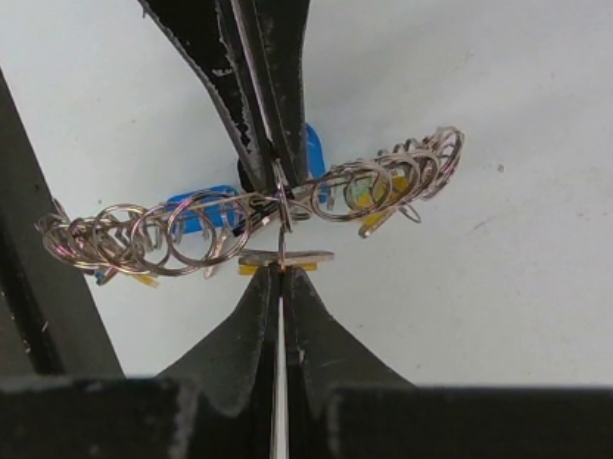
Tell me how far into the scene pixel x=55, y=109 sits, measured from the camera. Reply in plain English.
In this image, the depth of pixel x=55, y=109 is roughly 32.6 centimeters.
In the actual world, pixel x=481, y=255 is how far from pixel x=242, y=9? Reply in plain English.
Pixel x=242, y=9 lies at a distance from pixel x=481, y=255 of about 27.6 centimeters.
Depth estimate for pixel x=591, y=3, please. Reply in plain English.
Along the camera's viewing axis, pixel x=591, y=3 is 35.8 centimeters out.
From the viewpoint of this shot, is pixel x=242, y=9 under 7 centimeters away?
No.
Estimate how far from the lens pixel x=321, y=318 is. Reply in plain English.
In camera coordinates, pixel x=321, y=318 has a depth of 10.3 centimeters.
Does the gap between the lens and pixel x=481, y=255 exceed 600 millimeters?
No.
